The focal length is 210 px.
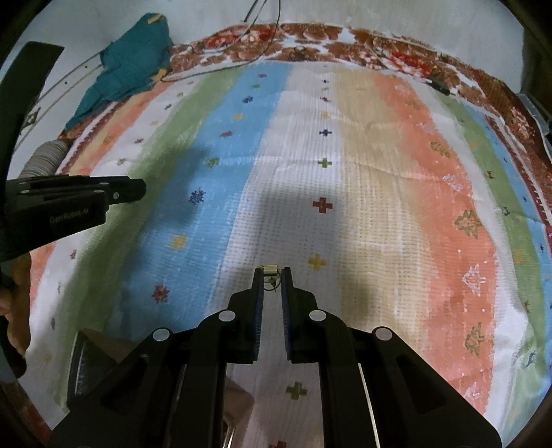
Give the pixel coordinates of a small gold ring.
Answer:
(271, 269)

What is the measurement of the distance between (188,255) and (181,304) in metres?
0.050

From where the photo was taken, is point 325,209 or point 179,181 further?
point 179,181

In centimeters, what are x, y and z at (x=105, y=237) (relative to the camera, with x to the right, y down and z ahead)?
(-22.5, 1.7, 21.4)

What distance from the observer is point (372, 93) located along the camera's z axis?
34.0 cm

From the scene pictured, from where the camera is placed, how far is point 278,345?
151 mm

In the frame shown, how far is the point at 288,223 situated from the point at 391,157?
168mm

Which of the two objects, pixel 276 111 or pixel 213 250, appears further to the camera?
pixel 276 111

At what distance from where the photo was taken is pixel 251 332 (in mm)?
73

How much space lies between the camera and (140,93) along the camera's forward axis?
482mm

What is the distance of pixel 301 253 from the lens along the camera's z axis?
0.620ft

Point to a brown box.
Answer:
(92, 365)

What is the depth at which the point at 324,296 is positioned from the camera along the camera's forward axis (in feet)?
0.549

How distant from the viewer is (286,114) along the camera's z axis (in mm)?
303

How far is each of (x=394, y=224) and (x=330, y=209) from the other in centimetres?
6.9

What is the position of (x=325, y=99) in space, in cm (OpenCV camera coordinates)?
(8.9, -22.6, 32.4)

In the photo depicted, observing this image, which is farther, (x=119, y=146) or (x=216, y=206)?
(x=119, y=146)

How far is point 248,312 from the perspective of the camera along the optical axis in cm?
8.2

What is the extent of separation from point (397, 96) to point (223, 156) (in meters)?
0.383
